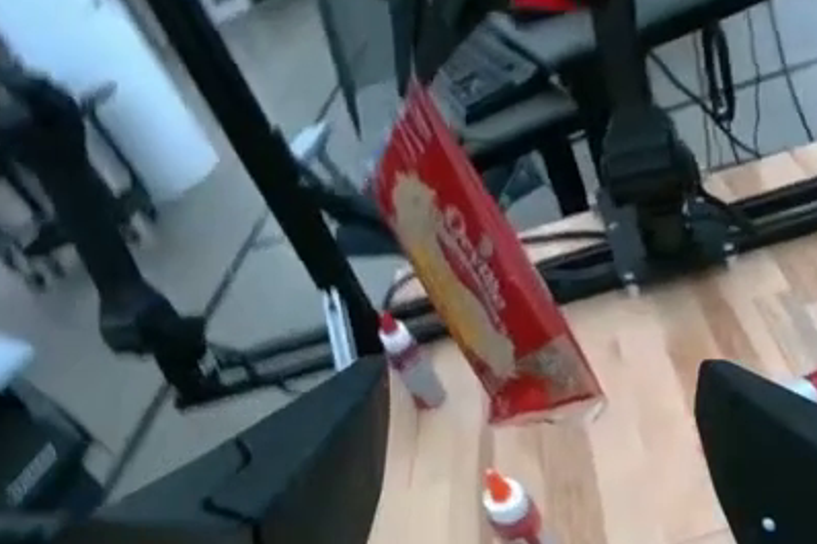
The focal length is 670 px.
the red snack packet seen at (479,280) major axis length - 16 centimetres
